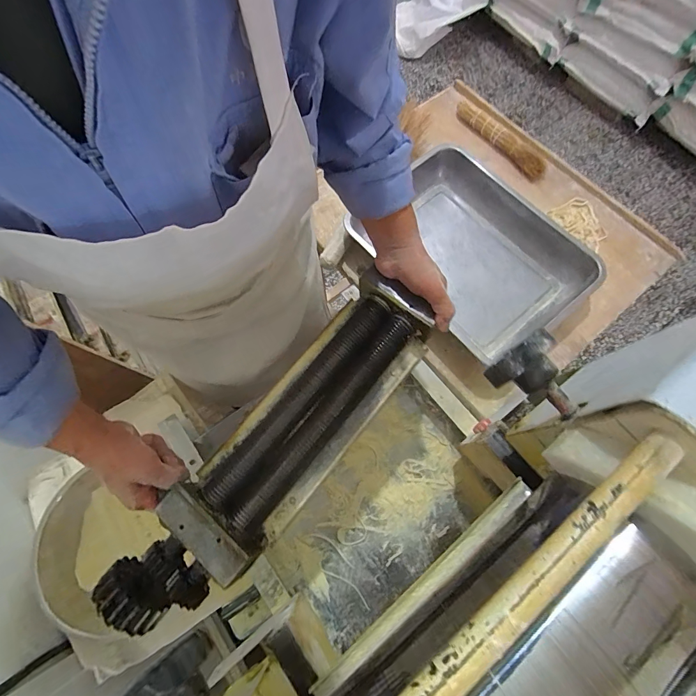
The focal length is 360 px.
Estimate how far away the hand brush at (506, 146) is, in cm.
75.7
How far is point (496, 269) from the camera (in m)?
0.62
